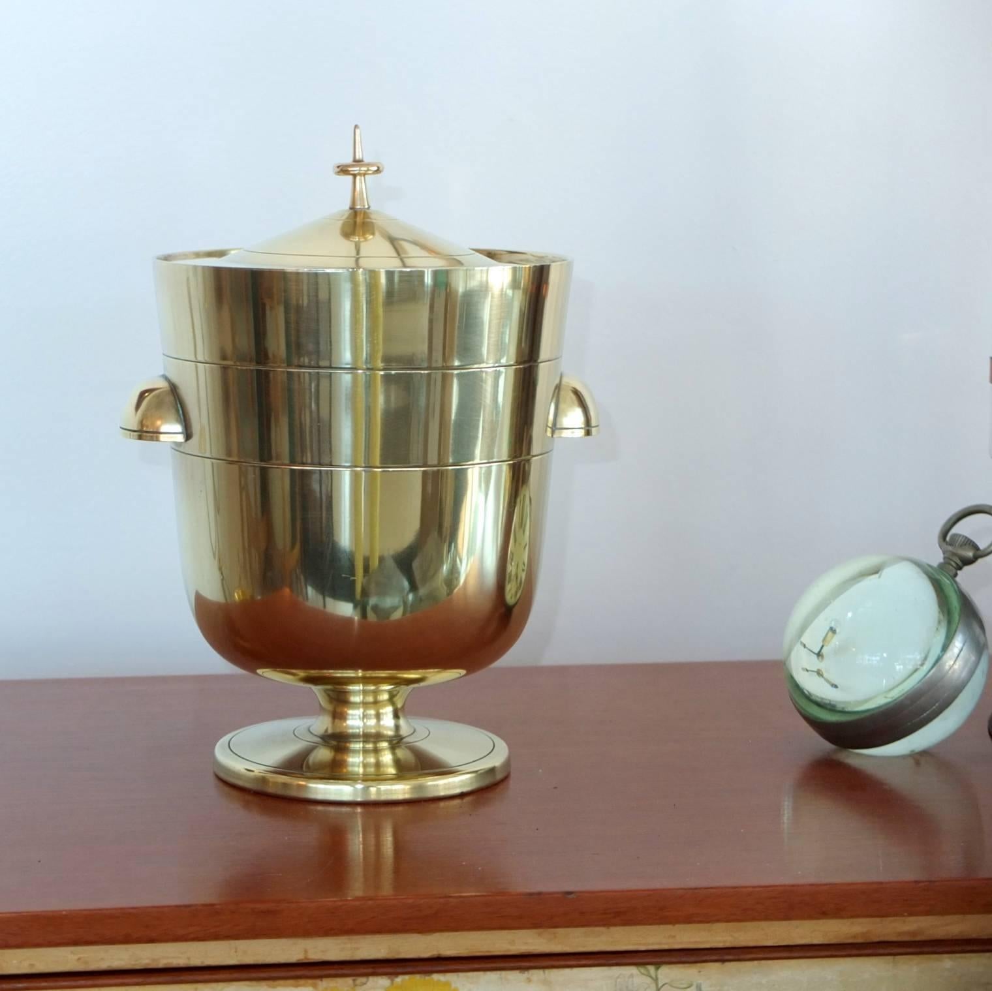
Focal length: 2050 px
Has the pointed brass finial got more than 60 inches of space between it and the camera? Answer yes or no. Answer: no
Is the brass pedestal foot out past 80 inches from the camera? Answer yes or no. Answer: no
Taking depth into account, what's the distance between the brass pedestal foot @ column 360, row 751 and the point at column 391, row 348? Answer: 8.2 inches
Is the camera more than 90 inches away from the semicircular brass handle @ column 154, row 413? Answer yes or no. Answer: no
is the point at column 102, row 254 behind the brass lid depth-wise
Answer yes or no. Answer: yes
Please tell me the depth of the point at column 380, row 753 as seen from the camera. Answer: 39.9 inches
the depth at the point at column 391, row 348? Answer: 37.1 inches
